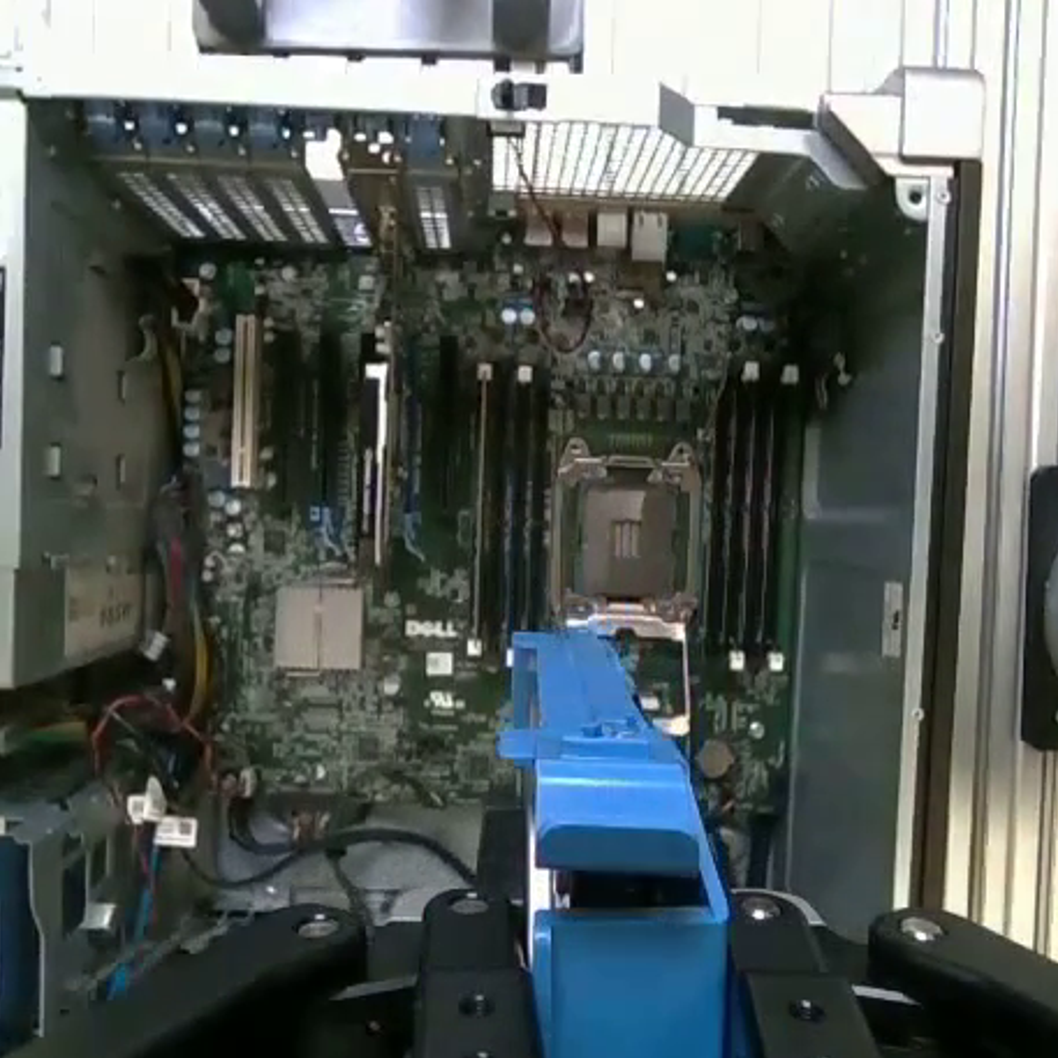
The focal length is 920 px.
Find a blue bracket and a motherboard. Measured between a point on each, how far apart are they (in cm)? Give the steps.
Blue bracket: at (614, 797), depth ≈ 12.1 cm
Motherboard: at (450, 457), depth ≈ 47.8 cm
Offset in the image plane ≈ 9.9 cm
Depth offset = 47.8 - 12.1 = 35.7 cm
Total distance = √(offset in the image plane² + depth offset²) = √(9.9² + 35.7²) = 37.0 cm
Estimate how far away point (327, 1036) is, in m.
0.106
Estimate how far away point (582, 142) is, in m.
0.355
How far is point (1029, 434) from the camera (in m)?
0.514
